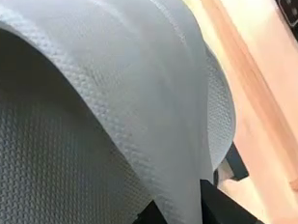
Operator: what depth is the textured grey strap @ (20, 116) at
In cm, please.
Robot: 11.9cm
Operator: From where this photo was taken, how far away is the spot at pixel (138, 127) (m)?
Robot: 0.072m
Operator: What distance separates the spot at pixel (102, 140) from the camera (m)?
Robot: 0.135m
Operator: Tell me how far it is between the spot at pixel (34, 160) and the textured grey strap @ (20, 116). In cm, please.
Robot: 1.9cm
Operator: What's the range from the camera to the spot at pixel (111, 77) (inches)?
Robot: 2.9in
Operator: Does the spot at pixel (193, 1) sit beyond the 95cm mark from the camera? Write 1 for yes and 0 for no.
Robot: 0
